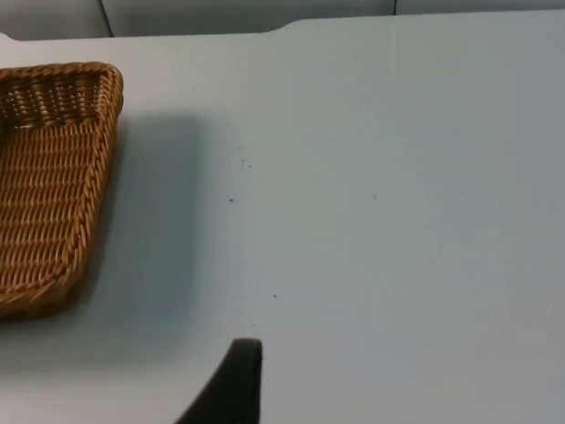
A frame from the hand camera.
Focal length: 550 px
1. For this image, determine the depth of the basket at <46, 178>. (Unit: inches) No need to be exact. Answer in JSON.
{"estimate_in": 22}
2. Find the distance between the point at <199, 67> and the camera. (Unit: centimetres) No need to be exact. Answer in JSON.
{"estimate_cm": 70}
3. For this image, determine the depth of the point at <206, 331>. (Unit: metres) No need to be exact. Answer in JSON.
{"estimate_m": 0.44}
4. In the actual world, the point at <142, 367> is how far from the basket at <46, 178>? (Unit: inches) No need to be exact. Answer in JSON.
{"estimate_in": 10}
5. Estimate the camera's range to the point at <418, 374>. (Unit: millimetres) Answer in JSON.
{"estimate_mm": 407}
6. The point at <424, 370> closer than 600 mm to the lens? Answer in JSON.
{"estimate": true}
